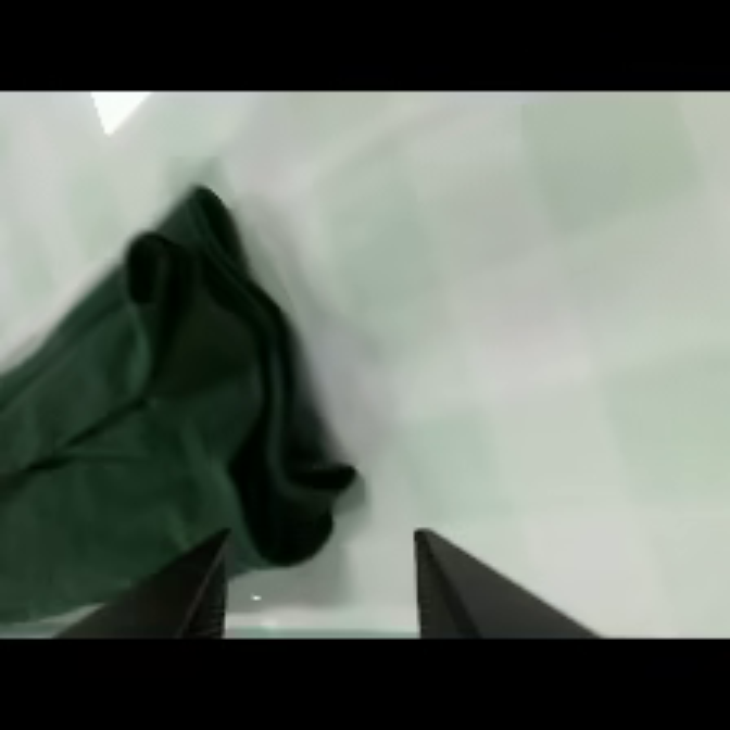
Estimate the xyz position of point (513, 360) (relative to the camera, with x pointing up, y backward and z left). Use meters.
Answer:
(0.015, -0.246, -0.065)

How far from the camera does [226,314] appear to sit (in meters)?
0.30

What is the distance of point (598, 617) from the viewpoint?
9.71 inches

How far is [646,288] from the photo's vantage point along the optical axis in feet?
0.69

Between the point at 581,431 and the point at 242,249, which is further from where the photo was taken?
the point at 242,249

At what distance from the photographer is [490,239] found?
0.795ft

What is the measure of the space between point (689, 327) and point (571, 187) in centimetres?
5.3

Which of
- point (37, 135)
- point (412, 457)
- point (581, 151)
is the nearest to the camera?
point (581, 151)

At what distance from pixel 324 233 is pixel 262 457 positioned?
3.64 inches

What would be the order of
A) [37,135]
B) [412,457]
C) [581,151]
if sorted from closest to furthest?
[581,151], [412,457], [37,135]

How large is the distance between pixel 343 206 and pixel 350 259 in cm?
2.0

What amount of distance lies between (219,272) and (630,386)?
0.546ft

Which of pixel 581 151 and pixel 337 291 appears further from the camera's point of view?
pixel 337 291

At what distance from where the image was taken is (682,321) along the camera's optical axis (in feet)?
0.68

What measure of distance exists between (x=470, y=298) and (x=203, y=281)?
0.11m

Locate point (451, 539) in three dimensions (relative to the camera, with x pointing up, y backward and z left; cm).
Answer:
(-5.0, -28.0, -5.0)

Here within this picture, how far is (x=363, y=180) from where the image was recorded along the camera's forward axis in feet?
0.90

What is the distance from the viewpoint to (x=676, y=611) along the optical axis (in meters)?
0.23

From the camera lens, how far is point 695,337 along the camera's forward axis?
0.21 meters

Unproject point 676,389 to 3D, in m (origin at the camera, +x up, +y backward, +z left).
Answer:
(0.005, -0.213, -0.102)

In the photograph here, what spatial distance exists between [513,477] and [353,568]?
3.77 inches

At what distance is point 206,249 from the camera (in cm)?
31.0

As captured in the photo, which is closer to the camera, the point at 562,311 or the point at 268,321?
the point at 562,311
